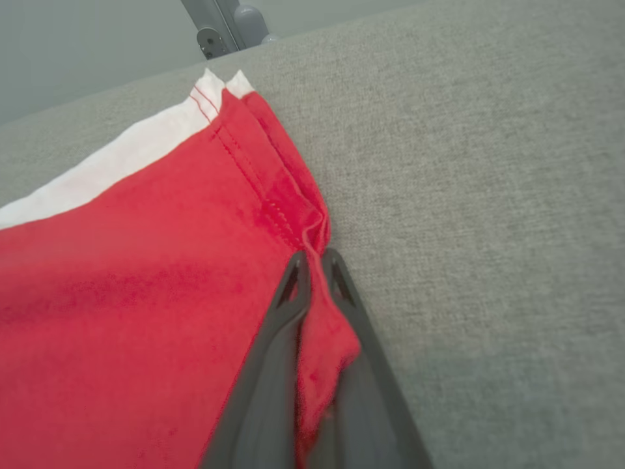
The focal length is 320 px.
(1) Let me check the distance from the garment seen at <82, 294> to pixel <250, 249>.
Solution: 6.5cm.
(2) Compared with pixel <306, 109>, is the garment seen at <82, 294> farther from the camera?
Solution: No.
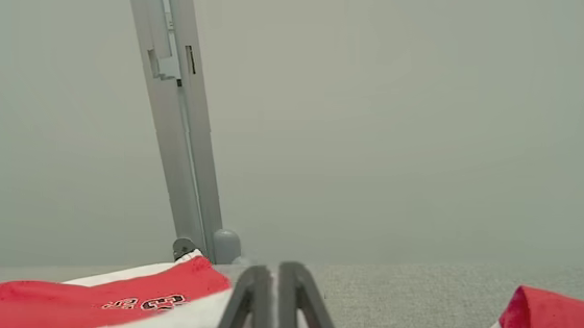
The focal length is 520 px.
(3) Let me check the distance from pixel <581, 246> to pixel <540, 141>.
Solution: 17.1cm.
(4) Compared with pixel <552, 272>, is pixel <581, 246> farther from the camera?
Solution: Yes.
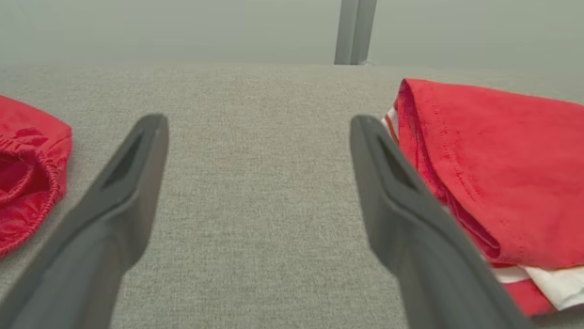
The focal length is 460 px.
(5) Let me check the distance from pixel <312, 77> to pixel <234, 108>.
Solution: 11.7cm.
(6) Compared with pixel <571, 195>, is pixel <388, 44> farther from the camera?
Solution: Yes.
